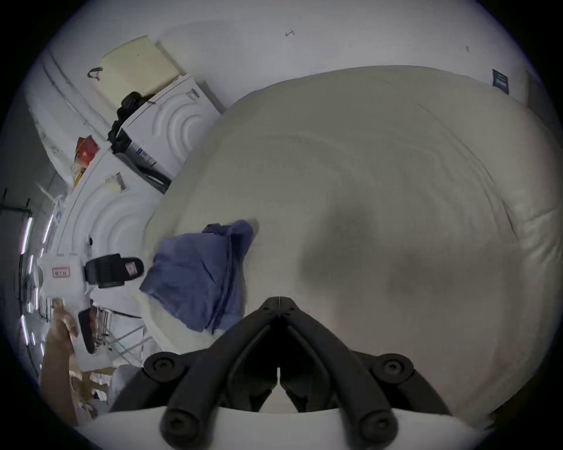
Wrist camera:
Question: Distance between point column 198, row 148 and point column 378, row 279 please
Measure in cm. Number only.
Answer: 74.1

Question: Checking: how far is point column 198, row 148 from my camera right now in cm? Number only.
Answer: 59.8

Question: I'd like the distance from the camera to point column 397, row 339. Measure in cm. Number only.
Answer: 11.1

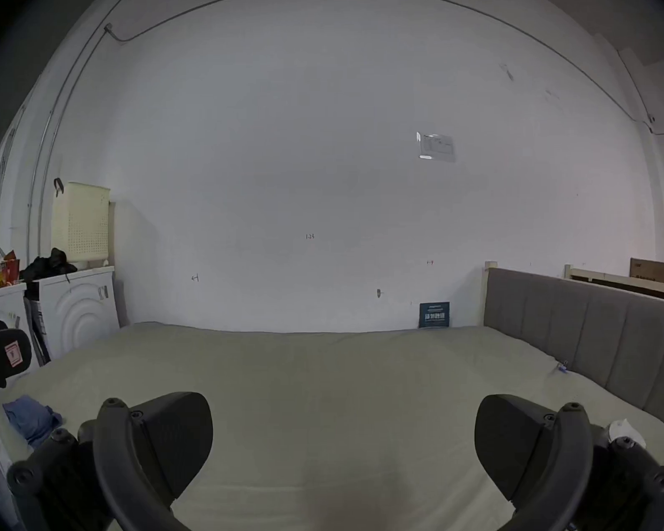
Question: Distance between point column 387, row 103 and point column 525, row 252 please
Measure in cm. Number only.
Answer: 120.8

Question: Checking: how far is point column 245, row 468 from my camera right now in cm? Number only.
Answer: 31.2

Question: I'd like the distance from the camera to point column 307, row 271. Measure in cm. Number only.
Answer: 114.9

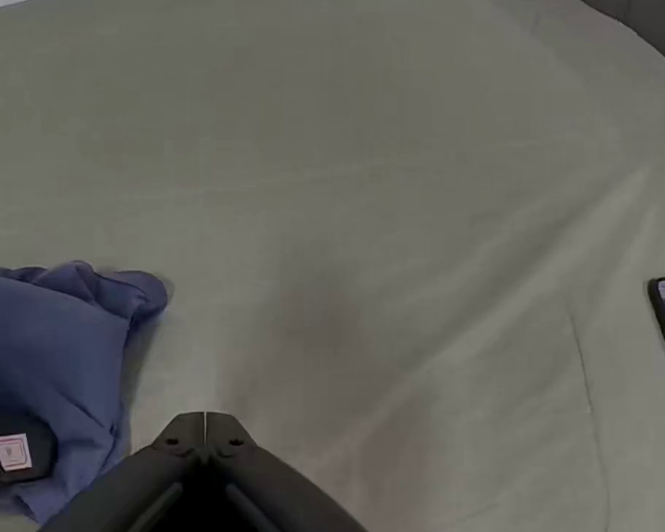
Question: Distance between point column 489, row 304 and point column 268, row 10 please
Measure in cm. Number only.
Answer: 53.8

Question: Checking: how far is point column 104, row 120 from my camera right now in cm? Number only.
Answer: 36.0

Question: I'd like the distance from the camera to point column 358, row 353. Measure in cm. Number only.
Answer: 24.9

